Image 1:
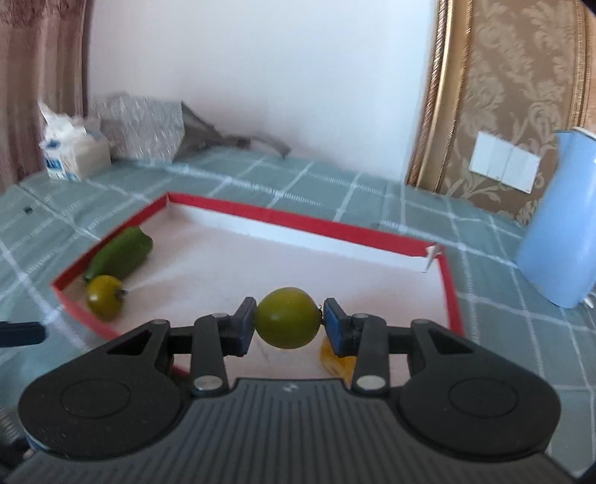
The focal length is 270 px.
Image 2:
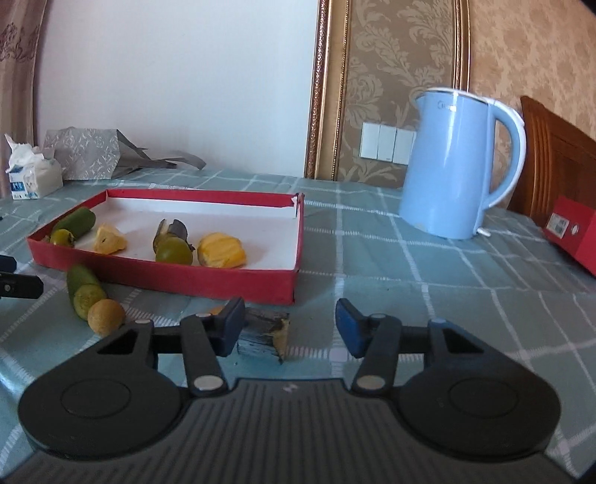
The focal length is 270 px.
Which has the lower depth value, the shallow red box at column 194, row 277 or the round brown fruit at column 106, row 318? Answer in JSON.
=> {"answer": "round brown fruit"}
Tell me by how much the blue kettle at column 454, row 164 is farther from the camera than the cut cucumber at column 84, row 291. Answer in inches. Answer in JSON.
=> {"answer_in": 7.4}
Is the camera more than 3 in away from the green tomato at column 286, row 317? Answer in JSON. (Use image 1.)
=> {"answer": true}
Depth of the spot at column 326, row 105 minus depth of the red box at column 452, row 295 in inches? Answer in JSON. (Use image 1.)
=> {"answer_in": 16.8}
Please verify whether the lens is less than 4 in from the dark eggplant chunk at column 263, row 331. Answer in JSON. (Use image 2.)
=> {"answer": false}
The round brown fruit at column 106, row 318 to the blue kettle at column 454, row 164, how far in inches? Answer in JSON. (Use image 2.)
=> {"answer_in": 18.2}
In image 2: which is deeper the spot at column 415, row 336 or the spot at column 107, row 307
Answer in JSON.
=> {"answer": "spot at column 107, row 307"}
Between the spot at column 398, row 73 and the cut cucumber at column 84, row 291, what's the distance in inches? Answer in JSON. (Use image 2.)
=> {"answer_in": 29.1}
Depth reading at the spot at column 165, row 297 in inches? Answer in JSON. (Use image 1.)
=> {"answer_in": 8.6}
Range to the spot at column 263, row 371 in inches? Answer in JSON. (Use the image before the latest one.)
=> {"answer_in": 6.8}
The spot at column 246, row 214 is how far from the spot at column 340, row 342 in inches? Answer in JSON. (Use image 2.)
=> {"answer_in": 9.4}
